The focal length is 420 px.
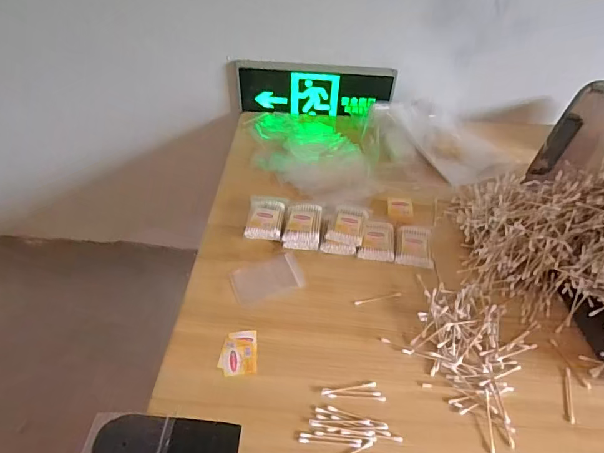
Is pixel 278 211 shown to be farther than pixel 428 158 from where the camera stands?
No

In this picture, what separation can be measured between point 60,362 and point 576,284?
4.134 feet

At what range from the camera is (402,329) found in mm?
593

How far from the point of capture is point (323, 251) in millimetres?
683

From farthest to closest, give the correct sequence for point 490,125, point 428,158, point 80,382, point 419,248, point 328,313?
point 80,382 → point 490,125 → point 428,158 → point 419,248 → point 328,313

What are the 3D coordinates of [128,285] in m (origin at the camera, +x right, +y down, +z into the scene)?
(-0.533, 0.182, 1.302)

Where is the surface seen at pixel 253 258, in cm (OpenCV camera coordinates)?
(-7.8, 5.2, 67.9)

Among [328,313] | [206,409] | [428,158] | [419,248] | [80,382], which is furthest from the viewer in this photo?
[80,382]

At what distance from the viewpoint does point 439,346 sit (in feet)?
1.85

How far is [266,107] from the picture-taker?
3.112ft

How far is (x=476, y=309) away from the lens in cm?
59.7

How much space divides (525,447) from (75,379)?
1.15 meters

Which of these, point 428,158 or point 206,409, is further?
point 428,158

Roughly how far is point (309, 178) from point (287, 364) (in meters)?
0.35

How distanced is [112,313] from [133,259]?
0.17 m

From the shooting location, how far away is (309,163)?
793mm

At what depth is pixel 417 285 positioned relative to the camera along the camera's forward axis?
25.09 inches

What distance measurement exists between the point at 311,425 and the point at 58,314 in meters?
1.04

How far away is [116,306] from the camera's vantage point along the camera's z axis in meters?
1.28

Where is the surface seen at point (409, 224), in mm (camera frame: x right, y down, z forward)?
(183, -4, 719)

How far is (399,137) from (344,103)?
16.8 centimetres

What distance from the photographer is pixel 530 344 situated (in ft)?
1.89

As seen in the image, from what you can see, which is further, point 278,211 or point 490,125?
point 490,125
